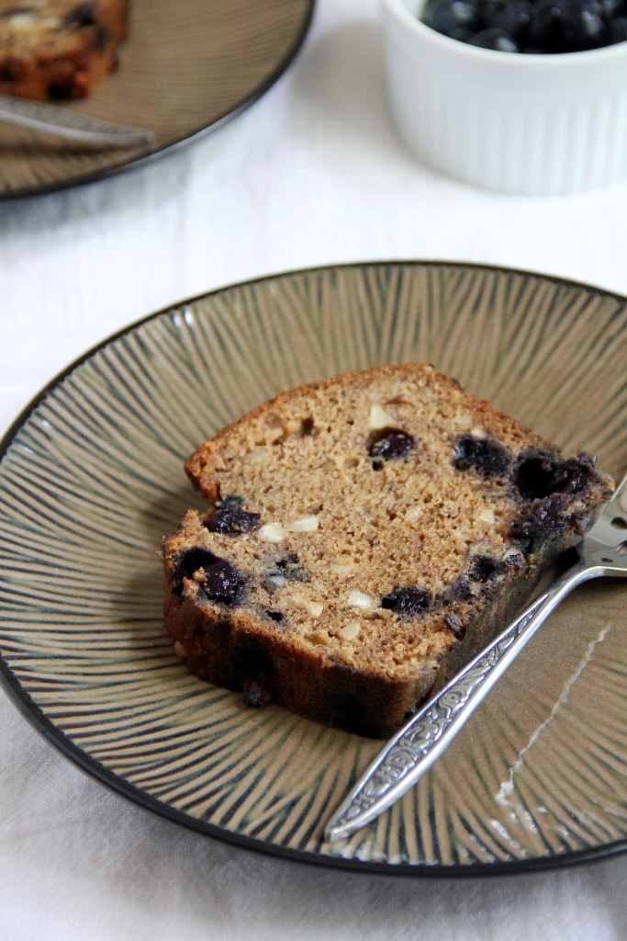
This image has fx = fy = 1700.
Side to side, the width of the slice of banana bread seen at (365, 541) is about 3.9 inches.
In this image, the depth of the slice of banana bread seen at (365, 541) is roughly 14.5 inches.
